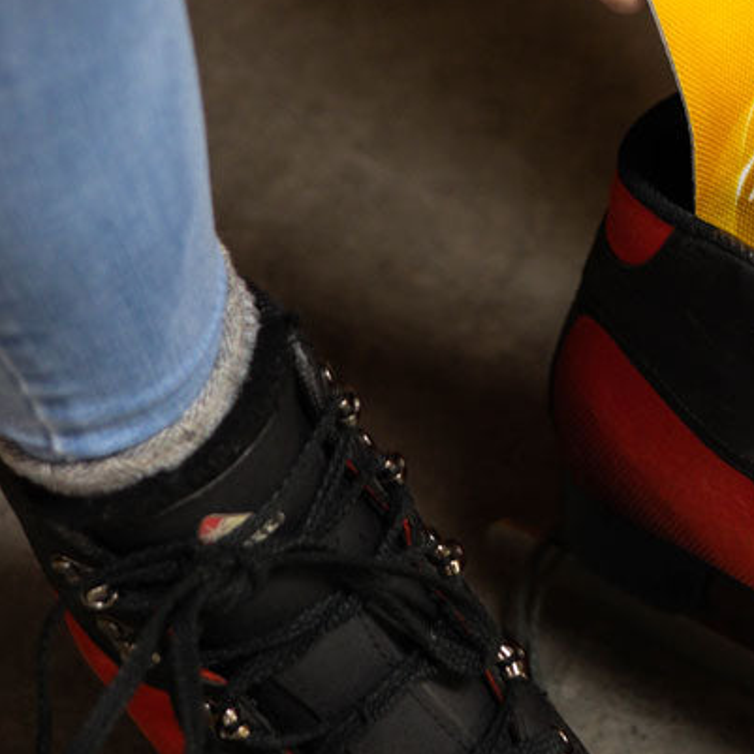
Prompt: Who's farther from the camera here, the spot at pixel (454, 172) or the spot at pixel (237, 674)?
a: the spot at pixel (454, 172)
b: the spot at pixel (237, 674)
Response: a

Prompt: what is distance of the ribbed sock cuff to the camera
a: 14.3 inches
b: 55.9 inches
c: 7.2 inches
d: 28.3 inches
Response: d

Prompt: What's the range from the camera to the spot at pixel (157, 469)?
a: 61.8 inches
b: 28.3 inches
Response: b

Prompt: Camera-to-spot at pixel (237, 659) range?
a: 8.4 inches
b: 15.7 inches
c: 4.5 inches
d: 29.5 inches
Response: d

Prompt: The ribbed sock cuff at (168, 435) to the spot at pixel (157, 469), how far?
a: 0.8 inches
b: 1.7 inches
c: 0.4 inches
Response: c

